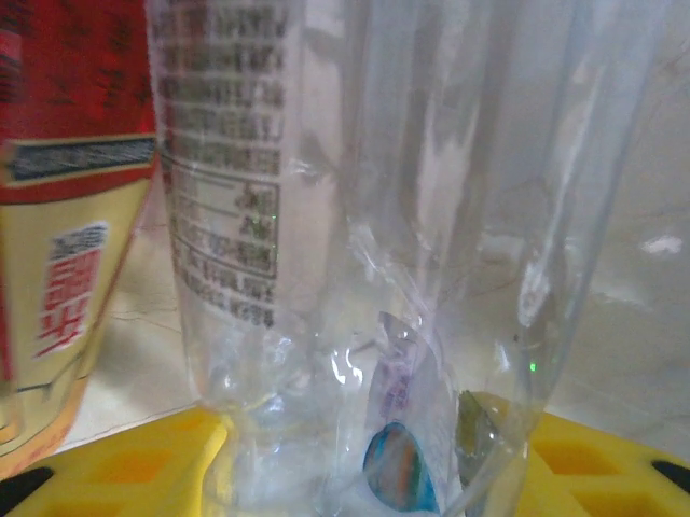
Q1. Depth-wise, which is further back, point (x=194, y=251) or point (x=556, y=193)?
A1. point (x=194, y=251)

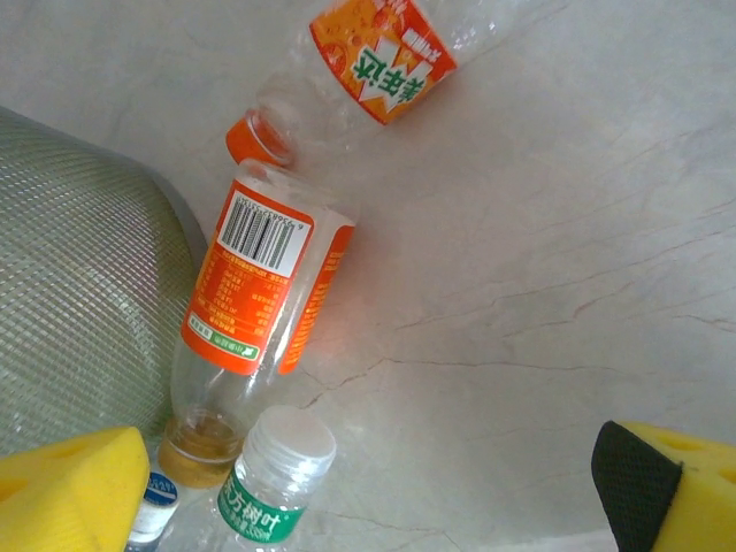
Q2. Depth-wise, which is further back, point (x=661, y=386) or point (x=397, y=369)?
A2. point (x=397, y=369)

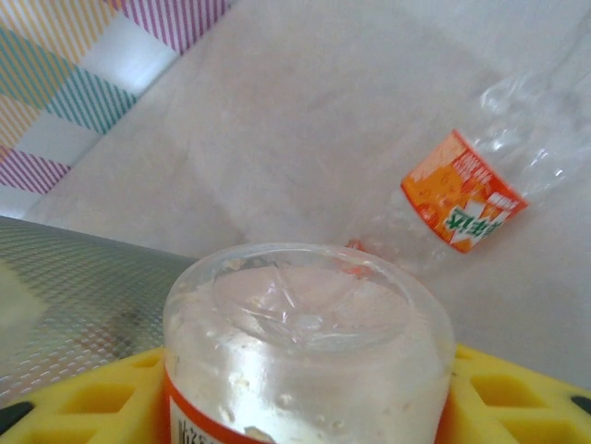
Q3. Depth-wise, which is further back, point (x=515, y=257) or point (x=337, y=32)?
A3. point (x=337, y=32)

